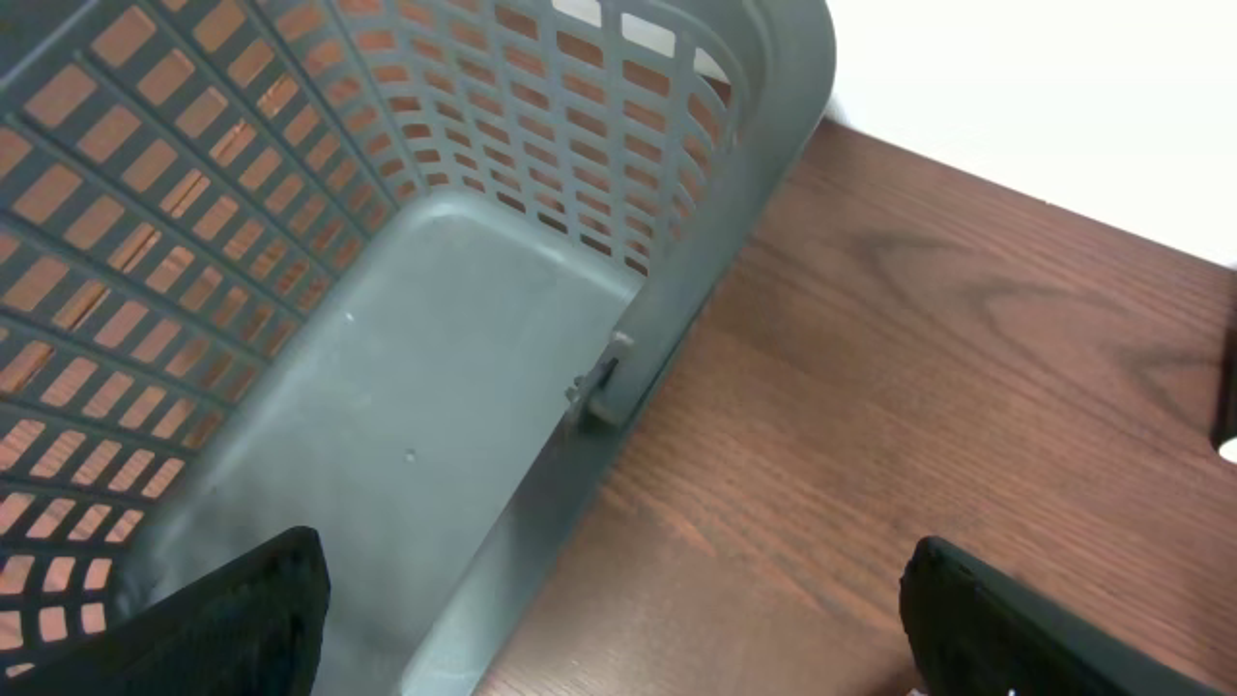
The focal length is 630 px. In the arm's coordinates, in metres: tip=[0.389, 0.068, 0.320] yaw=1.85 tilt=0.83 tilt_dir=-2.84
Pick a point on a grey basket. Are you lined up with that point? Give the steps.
Grey basket: at (379, 211)
Spot straight below the gripper: (635, 587)
Offset right in the image ≈ -0.182 m
Offset up in the image ≈ 0.249 m
Image right, in the arm's axes = (cos(yaw), sin(yaw)) = (cos(1.85), sin(1.85)) = (-0.276, 0.961)
Image up, in the arm's axes = (-sin(yaw), cos(yaw)) = (-0.961, -0.276)
Move = offset right × image right + offset up × image up = -0.182 × (-0.276, 0.961) + 0.249 × (-0.961, -0.276) = (-0.189, -0.244) m
Target = tip + move = (0.389, 0.068) + (-0.189, -0.244) = (0.200, -0.176) m
Distance to move = √((-0.189)² + (-0.244)²) = 0.309 m
Lined up (within 0.02 m)? 0.309 ≥ 0.02, so no
